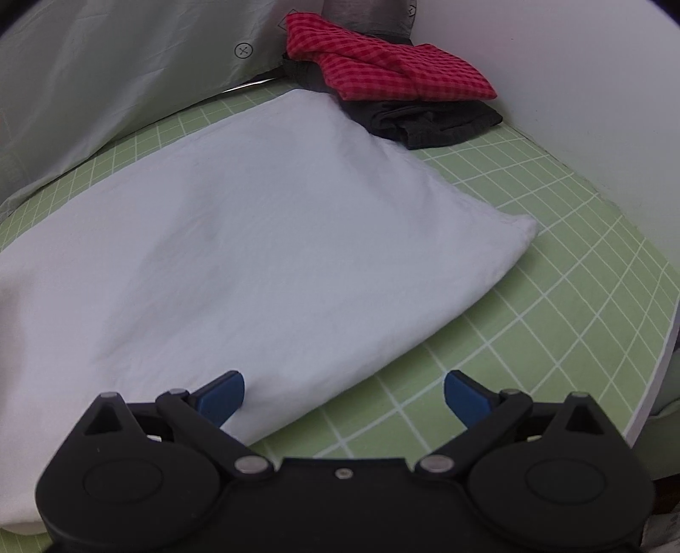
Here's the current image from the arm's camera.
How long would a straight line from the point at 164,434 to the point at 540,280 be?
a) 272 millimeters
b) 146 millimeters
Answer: a
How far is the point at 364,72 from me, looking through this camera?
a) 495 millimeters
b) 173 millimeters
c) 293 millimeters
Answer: c
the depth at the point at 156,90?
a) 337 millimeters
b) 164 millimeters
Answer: a
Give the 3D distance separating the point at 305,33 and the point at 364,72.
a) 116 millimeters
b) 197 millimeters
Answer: a
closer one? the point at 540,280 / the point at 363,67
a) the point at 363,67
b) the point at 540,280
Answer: b
